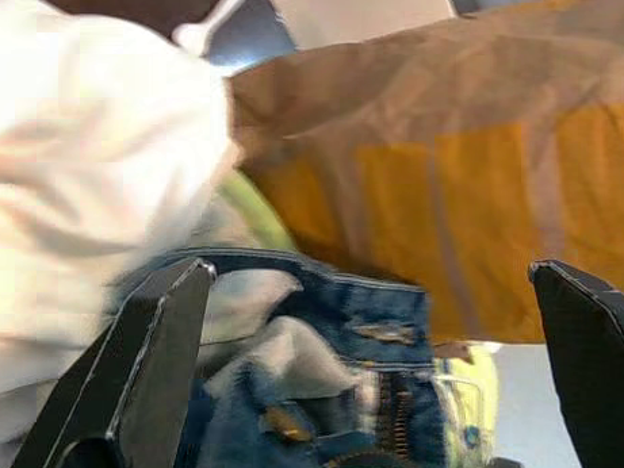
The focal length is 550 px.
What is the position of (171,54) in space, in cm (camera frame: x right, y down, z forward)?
(-5.2, -6.7, 20.5)

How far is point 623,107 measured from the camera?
21.1 centimetres

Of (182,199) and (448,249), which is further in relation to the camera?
(448,249)

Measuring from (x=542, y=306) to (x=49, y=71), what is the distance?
14.9 centimetres

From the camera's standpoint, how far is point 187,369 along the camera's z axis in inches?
3.88

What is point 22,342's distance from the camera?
5.15 inches

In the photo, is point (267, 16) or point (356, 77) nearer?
point (356, 77)

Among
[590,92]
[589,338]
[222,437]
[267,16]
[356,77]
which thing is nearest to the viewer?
[589,338]

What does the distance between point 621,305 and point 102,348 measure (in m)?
0.080

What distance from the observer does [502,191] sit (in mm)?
246

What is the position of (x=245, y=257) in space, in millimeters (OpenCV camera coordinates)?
(-25, 9, 213)

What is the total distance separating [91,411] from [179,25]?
373 mm

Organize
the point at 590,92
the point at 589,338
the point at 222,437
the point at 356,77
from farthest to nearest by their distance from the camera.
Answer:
the point at 356,77
the point at 590,92
the point at 222,437
the point at 589,338

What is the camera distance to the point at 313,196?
1.002 ft

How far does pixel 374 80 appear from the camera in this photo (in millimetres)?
303

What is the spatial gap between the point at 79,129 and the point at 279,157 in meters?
0.156

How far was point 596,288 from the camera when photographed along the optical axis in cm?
9.4

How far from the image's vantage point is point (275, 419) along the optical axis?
0.174 m

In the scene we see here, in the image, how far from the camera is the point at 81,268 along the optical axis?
0.155 meters

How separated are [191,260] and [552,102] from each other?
185 millimetres

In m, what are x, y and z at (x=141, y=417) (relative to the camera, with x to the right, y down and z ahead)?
(-0.023, 0.025, 0.078)

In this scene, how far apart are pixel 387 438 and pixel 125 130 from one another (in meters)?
0.158

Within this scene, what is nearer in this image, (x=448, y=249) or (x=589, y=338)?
(x=589, y=338)
